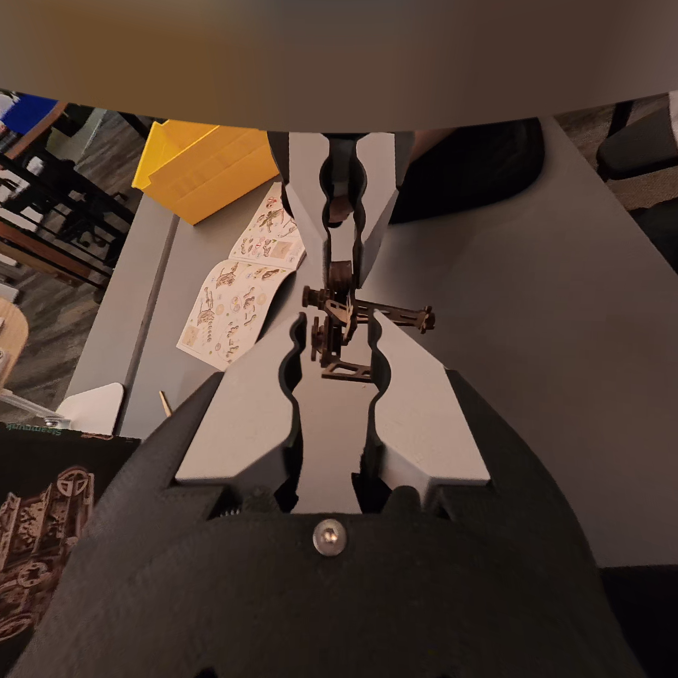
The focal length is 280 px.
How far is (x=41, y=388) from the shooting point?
2093 mm

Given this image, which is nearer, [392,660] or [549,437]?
[392,660]

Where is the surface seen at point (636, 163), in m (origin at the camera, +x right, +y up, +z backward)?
(0.362, 0.213, -0.346)

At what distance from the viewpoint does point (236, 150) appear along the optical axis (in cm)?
42.6

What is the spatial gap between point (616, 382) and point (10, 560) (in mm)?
468

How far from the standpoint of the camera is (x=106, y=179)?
3499 mm

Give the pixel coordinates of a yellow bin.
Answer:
(205, 172)

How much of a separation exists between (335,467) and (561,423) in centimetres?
16.7

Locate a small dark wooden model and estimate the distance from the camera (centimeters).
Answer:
(339, 310), 15.7 centimeters

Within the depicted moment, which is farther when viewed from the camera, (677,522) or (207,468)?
(677,522)

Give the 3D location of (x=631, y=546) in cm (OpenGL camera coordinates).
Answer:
(15.9, -11.3, -15.5)

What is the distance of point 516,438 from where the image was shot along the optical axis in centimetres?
7.2

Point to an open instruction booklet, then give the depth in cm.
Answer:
(238,293), 36.9 cm

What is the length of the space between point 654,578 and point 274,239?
443 millimetres

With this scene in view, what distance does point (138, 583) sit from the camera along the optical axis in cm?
4.5

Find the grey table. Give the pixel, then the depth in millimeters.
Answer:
[495,348], 225 millimeters

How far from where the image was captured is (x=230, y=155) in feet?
1.411

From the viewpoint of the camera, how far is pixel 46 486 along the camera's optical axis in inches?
10.15

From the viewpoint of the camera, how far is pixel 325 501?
0.760ft

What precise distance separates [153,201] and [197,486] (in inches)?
31.90

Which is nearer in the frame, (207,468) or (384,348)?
(207,468)
